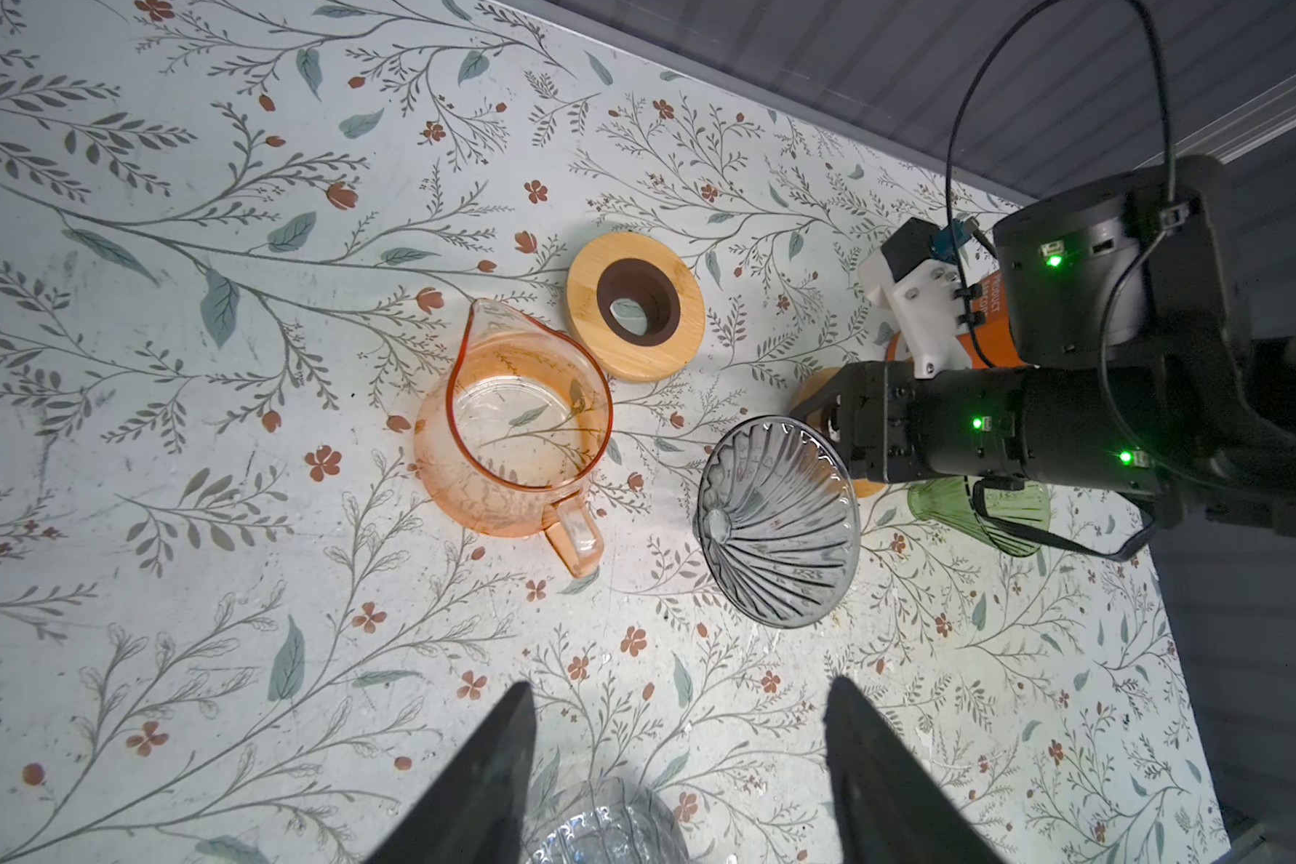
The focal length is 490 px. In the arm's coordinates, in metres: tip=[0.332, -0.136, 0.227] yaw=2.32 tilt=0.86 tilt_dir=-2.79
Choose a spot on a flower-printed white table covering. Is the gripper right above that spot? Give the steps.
Flower-printed white table covering: pixel (207, 596)
Spot straight below the gripper: (520, 635)
Gap right in the picture ≈ -0.144 m
Gap up in the picture ≈ 0.020 m
Picture right, in the arm's axes = (cos(yaw), sin(yaw)) = (cos(2.32), sin(2.32)) = (-0.681, 0.732)
Picture up, in the arm's axes = (-sin(yaw), cos(yaw)) = (-0.732, -0.681)
Move = gap right × picture right + gap up × picture up = -0.144 × (-0.681, 0.732) + 0.020 × (-0.732, -0.681) = (0.083, -0.119) m
Goal = tip + move = (0.332, -0.136) + (0.083, -0.119) = (0.415, -0.255) m
Length of the move = √(0.083² + (-0.119)²) = 0.145 m
Lined up (within 0.02 m)? 0.145 ≥ 0.02, so no
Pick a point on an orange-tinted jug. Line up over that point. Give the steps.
Orange-tinted jug: pixel (509, 444)
Spot straight below the gripper: (520, 635)
Gap right in the picture ≈ -0.016 m
Gap up in the picture ≈ 0.103 m
Picture right, in the arm's axes = (cos(yaw), sin(yaw)) = (cos(2.32), sin(2.32)) = (-0.681, 0.732)
Picture up, in the arm's axes = (-sin(yaw), cos(yaw)) = (-0.732, -0.681)
Move = gap right × picture right + gap up × picture up = -0.016 × (-0.681, 0.732) + 0.103 × (-0.732, -0.681) = (-0.064, -0.082) m
Goal = tip + move = (0.332, -0.136) + (-0.064, -0.082) = (0.268, -0.218) m
Length of the move = √((-0.064)² + (-0.082)²) = 0.104 m
Lined up already (within 0.02 m)? 0.104 ≥ 0.02, so no
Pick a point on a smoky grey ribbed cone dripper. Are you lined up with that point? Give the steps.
Smoky grey ribbed cone dripper: pixel (782, 534)
Spot straight below the gripper: (520, 635)
Gap right in the picture ≈ 0.147 m
Gap up in the picture ≈ 0.053 m
Picture right, in the arm's axes = (cos(yaw), sin(yaw)) = (cos(2.32), sin(2.32)) = (-0.681, 0.732)
Picture up, in the arm's axes = (-sin(yaw), cos(yaw)) = (-0.732, -0.681)
Move = gap right × picture right + gap up × picture up = 0.147 × (-0.681, 0.732) + 0.053 × (-0.732, -0.681) = (-0.139, 0.072) m
Goal = tip + move = (0.332, -0.136) + (-0.139, 0.072) = (0.193, -0.064) m
Length of the move = √((-0.139)² + 0.072²) = 0.157 m
Lined up (within 0.02 m)? 0.157 ≥ 0.02, so no
